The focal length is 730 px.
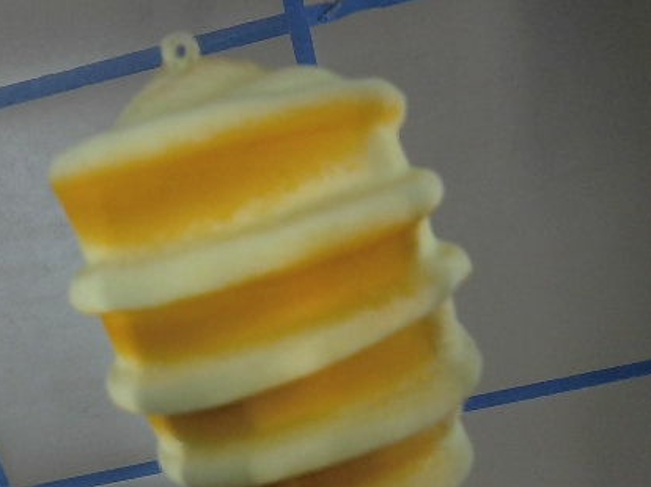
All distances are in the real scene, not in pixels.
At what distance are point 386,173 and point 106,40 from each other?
287 millimetres

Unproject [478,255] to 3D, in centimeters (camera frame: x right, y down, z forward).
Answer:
(8.6, 0.7, 41.5)

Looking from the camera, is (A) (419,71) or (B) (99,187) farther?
(A) (419,71)

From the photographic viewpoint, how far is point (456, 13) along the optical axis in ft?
1.214

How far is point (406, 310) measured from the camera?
0.116 meters

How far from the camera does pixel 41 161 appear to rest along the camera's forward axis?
38.1 cm

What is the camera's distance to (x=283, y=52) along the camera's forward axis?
371 millimetres

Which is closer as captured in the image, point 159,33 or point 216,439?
point 216,439

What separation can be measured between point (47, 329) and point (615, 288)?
12.93 inches

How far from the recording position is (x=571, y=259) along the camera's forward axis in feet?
1.373

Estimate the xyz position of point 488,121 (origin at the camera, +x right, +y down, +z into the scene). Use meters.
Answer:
(0.085, -0.064, 0.389)

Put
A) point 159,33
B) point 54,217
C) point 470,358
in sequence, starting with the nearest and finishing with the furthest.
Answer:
point 470,358
point 159,33
point 54,217

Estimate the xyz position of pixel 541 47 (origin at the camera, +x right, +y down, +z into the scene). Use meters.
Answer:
(0.109, -0.099, 0.379)

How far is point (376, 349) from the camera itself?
4.66 inches

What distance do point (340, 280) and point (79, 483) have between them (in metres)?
0.402

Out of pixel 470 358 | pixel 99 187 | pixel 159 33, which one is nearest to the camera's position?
pixel 99 187

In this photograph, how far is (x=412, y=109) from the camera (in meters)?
0.384

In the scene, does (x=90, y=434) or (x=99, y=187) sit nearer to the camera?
(x=99, y=187)

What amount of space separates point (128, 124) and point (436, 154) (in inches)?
11.76

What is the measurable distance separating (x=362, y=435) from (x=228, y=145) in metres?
0.050

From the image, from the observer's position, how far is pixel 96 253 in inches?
4.45

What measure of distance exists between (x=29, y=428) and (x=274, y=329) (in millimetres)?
383

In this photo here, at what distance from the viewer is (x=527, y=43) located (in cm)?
37.7
